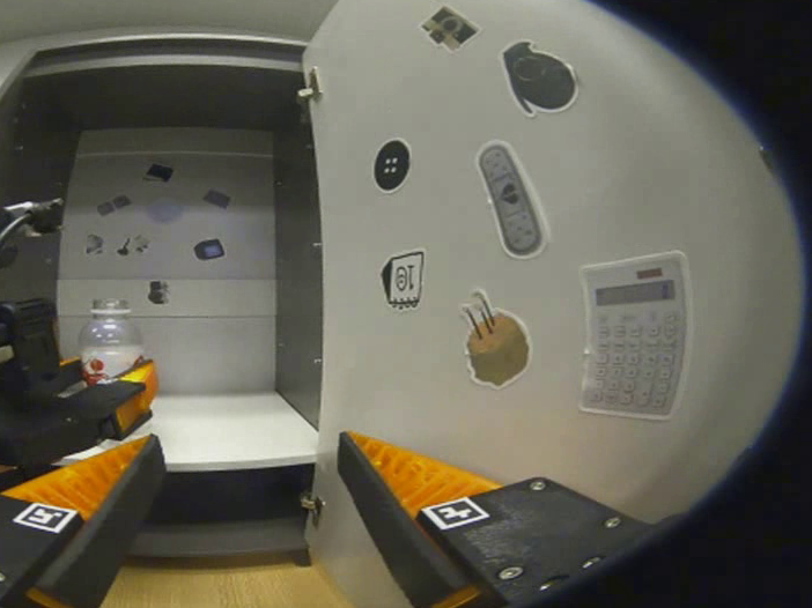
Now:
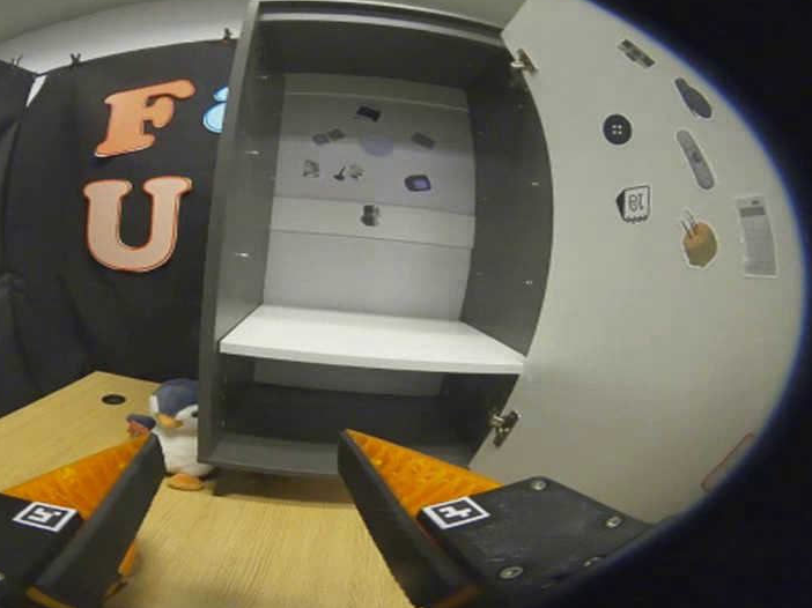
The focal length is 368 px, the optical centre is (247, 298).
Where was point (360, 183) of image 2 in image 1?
[146, 256]
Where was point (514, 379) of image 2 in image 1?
[311, 467]
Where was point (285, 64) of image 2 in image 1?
[74, 121]
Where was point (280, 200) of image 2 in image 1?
[63, 282]
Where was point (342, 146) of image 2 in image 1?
[128, 214]
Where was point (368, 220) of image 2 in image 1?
[156, 297]
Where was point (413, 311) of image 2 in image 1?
[216, 386]
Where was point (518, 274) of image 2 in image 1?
[310, 348]
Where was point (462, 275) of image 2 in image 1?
[268, 345]
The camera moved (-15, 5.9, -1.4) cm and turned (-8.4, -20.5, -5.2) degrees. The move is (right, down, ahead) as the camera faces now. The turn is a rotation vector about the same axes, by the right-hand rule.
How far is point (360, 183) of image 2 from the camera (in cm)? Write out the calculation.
In image 1: (146, 256)
Lens distortion: too large to triangulate
Depth by eye ≈ 63.1 cm
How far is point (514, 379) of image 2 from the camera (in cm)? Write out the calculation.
In image 1: (311, 467)
Lens distortion: too large to triangulate
Depth by eye ≈ 36.3 cm
